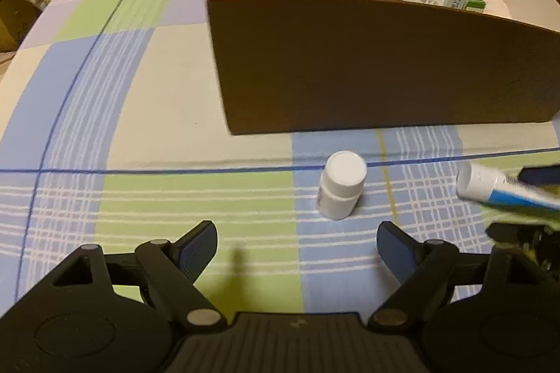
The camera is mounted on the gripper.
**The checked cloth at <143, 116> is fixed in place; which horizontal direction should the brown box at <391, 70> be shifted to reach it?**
left

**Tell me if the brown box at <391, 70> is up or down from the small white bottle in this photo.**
up

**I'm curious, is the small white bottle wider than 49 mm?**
No

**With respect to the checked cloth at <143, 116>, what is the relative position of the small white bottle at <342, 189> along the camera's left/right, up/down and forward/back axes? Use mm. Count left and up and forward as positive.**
(-155, -50, -63)

